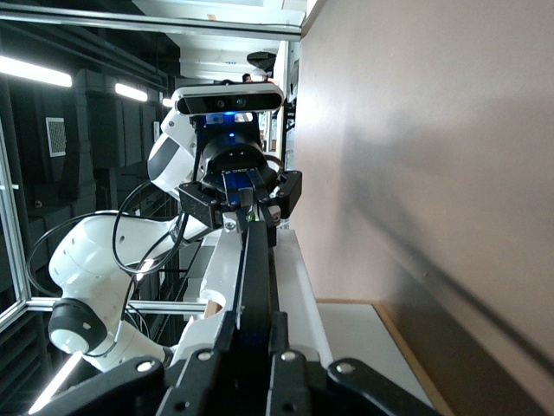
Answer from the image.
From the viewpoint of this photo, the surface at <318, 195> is 83.7 cm away.
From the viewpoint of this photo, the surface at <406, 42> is 35.8 cm away.
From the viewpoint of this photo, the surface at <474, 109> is 24.1 cm away.
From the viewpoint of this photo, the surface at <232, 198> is 29.6 cm away.
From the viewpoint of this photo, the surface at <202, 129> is 35.1 cm away.
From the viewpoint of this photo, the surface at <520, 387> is 19.1 cm away.
